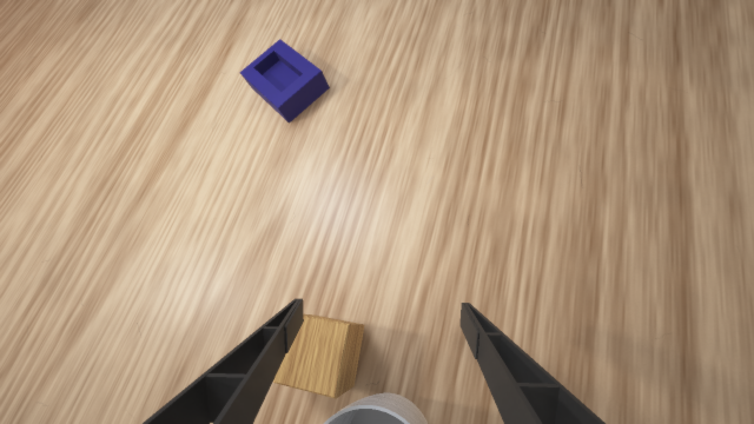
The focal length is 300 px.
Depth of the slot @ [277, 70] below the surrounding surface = 12 mm
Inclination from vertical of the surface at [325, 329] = 90°
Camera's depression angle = 66°
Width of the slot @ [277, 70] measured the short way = 28 mm
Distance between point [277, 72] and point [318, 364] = 282 mm
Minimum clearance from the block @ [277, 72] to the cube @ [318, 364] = 186 mm
